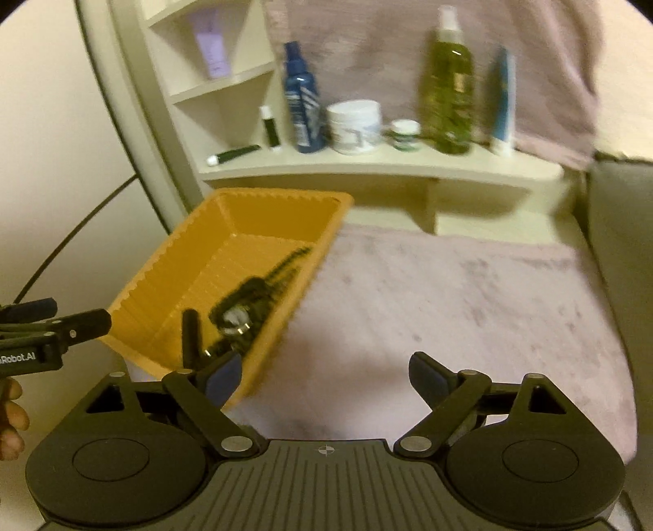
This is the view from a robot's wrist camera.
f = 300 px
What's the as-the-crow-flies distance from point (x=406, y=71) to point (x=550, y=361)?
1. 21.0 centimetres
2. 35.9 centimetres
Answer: 2.
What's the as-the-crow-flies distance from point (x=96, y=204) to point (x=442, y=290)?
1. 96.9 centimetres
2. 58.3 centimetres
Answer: 2.
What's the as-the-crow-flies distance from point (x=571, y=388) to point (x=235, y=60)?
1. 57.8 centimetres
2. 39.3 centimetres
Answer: 1.
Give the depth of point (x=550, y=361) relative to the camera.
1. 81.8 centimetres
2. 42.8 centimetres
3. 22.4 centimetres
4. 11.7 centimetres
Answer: 3.
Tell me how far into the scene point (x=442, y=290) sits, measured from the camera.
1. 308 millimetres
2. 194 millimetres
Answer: 1.
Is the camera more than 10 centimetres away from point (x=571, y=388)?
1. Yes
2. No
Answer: 1.
